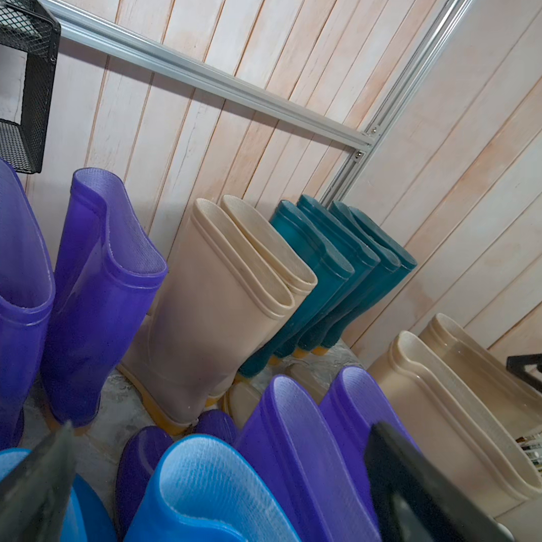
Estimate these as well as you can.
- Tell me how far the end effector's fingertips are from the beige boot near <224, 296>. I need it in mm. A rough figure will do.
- Roughly 256 mm.
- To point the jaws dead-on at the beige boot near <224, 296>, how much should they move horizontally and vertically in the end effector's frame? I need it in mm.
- Right: 4 mm, then down: 115 mm.
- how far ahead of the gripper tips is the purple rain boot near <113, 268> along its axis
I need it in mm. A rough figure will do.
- Roughly 165 mm.
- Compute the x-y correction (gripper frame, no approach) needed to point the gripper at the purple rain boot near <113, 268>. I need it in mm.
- Left: 83 mm, then down: 46 mm.
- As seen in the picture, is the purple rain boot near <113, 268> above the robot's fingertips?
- Yes.
